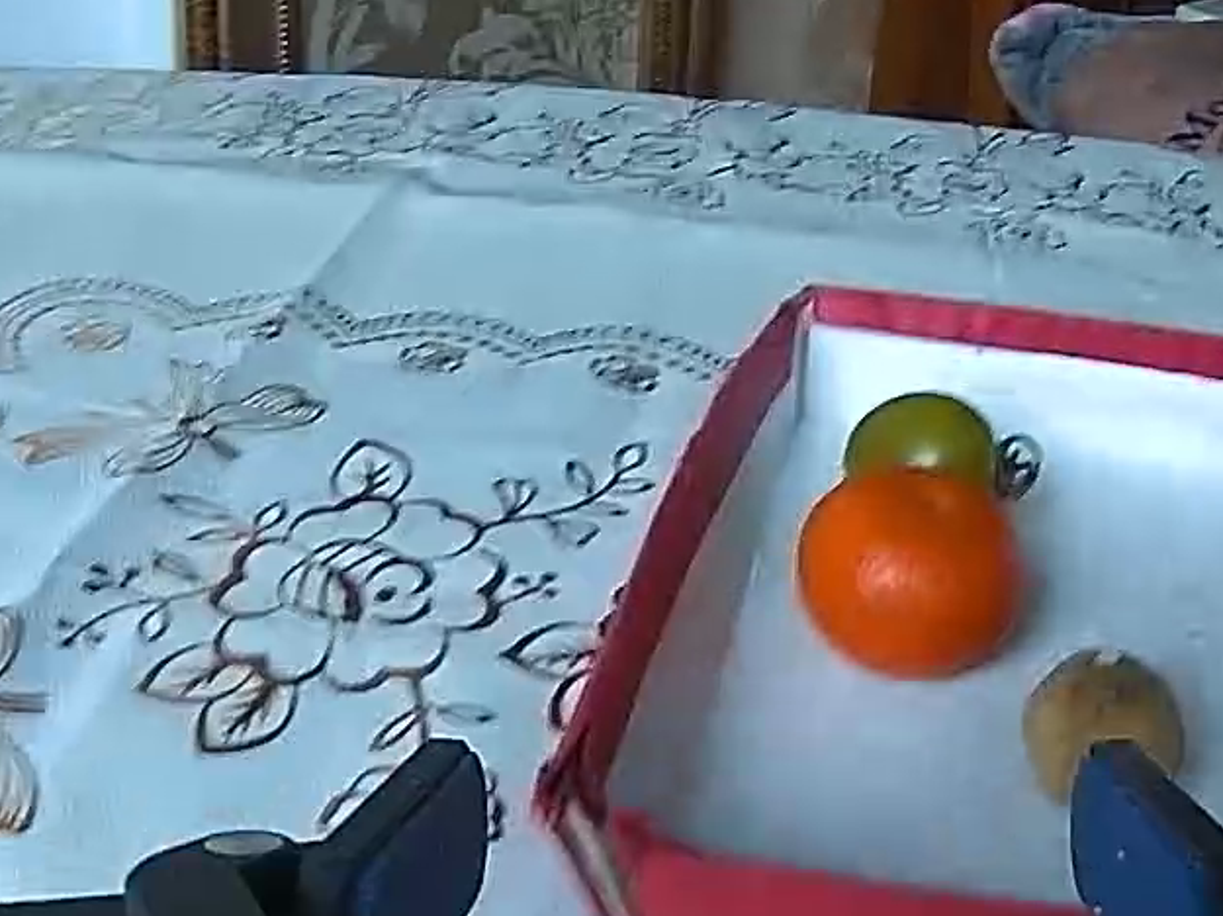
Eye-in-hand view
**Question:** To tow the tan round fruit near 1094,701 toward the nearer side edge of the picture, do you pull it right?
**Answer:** yes

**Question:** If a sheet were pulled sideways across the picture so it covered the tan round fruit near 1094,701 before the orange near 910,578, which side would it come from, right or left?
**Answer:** right

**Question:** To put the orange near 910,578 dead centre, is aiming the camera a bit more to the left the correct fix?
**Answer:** no

